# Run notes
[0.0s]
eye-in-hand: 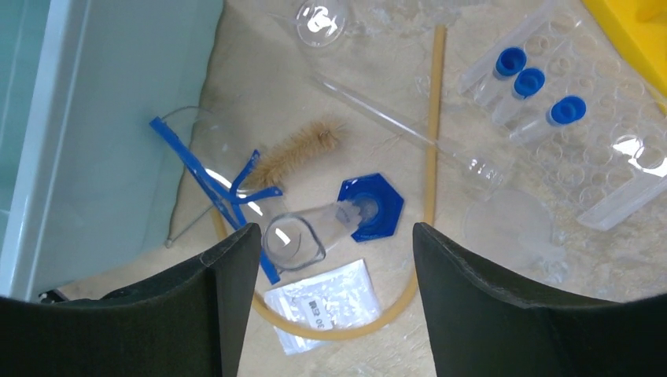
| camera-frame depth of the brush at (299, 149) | 26.7 cm. |
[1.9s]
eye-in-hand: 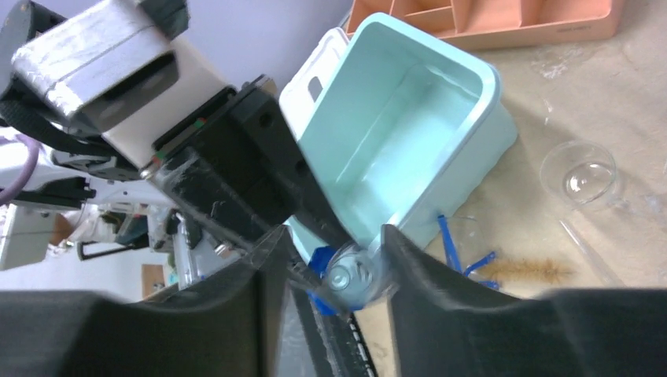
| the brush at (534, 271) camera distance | 37.1 cm. |
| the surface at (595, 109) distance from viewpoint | 35.5 cm. |
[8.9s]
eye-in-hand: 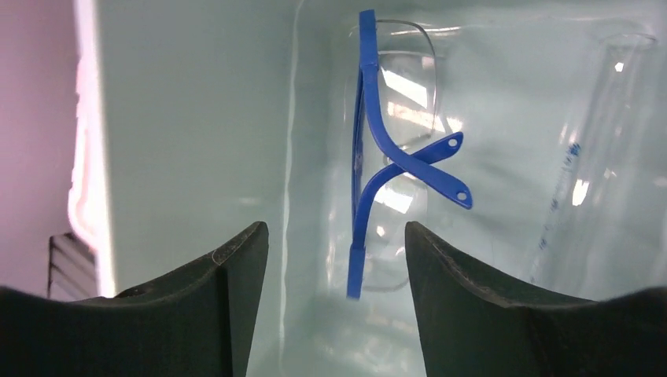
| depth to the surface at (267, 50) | 17.4 cm. |
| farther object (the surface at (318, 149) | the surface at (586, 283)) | The surface at (318, 149). |
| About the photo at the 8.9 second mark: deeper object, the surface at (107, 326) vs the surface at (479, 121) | The surface at (479, 121). |
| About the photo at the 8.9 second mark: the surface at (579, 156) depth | 17.0 cm. |
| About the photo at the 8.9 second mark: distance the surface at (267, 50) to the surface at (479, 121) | 12.0 cm. |
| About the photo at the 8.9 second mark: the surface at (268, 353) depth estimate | 21.6 cm. |
